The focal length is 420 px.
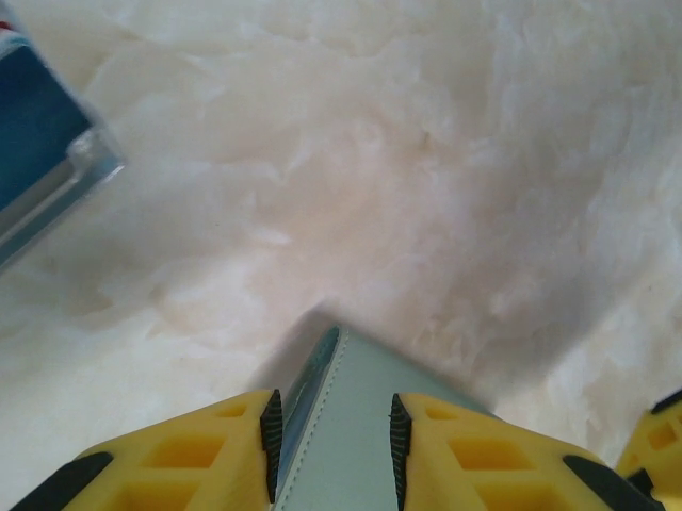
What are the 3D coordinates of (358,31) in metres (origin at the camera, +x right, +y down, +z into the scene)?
(0.011, -0.103, 0.188)

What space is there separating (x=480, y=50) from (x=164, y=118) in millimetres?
159

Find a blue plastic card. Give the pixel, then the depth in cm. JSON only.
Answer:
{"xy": [32, 118], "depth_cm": 11.2}

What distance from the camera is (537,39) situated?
8.98 inches

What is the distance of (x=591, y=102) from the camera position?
24.2 centimetres

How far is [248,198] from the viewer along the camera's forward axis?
0.549 ft

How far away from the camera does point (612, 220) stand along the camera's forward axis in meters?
0.245

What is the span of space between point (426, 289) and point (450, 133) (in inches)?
3.03

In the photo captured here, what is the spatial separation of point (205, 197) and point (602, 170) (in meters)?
0.225

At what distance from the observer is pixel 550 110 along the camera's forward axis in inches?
9.03

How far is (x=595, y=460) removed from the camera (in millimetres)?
62

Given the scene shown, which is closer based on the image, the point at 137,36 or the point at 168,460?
the point at 168,460

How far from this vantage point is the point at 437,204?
0.200 m

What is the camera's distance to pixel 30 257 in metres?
0.139

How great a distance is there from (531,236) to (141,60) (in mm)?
198

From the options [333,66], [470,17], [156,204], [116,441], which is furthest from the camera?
[470,17]

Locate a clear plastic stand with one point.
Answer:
(91, 160)

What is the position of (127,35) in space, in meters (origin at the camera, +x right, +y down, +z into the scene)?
(-0.076, -0.082, 0.152)

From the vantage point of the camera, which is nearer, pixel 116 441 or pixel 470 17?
pixel 116 441
